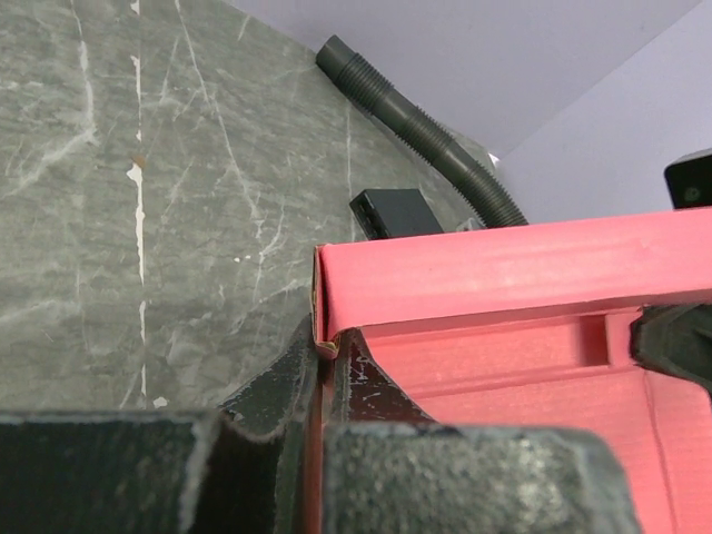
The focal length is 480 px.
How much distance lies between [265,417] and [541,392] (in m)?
0.138

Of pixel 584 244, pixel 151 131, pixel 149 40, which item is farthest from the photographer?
pixel 149 40

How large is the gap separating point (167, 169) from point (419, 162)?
0.371 metres

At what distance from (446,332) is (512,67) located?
65.3cm

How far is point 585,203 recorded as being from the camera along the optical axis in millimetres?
763

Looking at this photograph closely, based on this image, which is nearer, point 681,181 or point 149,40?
point 681,181

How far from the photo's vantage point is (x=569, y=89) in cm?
77.7

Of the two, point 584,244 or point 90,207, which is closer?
point 584,244

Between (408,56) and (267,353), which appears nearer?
(267,353)

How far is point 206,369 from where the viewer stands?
0.966 ft

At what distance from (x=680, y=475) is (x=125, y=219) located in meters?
0.321

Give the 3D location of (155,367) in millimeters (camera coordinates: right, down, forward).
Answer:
(-115, 58, 274)

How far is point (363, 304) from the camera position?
107mm

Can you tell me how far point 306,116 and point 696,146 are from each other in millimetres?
541

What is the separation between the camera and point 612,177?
73.7 centimetres

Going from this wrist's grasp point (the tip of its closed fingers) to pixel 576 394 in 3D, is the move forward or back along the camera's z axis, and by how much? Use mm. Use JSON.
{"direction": "forward", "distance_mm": 32}

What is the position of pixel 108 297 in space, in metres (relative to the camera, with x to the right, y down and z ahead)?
(-0.144, 0.018, 0.278)

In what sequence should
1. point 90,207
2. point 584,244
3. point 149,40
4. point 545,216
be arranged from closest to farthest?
point 584,244 → point 90,207 → point 149,40 → point 545,216

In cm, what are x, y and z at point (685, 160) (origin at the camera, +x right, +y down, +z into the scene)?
(17.0, -5.5, 24.5)

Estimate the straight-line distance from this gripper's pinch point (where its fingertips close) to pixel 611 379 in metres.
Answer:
0.113

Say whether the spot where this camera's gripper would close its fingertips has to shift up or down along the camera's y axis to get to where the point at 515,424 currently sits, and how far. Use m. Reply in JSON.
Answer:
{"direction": "down", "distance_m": 0.040}

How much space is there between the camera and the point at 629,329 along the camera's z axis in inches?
7.33

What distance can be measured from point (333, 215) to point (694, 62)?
59.8 cm

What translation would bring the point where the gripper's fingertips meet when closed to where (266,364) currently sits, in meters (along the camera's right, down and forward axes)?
(-0.054, 0.047, 0.175)

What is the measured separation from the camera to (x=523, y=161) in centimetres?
86.3

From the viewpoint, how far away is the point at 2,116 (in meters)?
0.292

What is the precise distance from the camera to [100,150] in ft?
1.069
